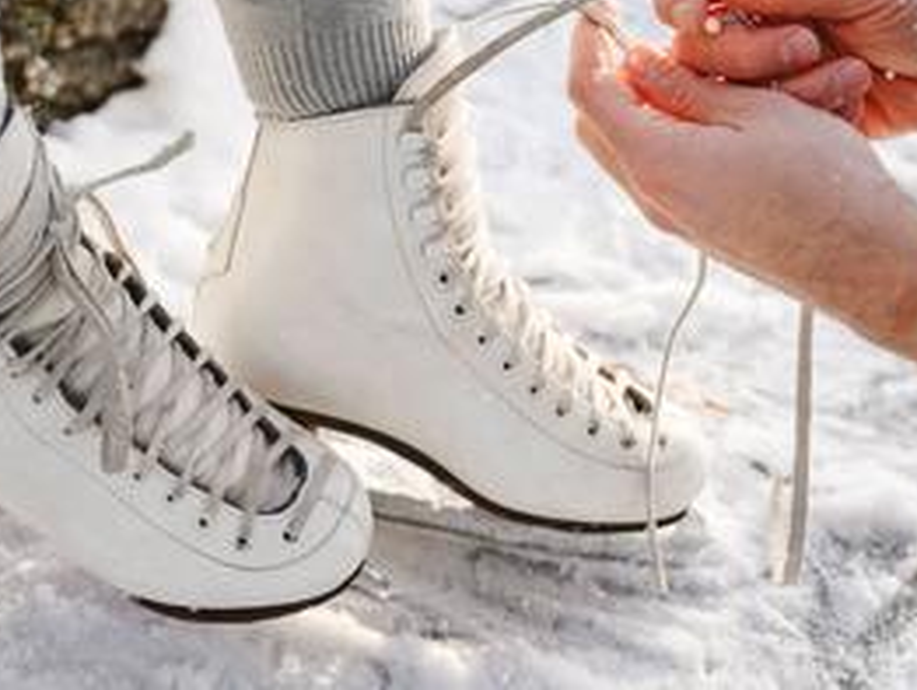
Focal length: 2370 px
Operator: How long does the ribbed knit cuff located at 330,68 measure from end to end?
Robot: 3.3 inches
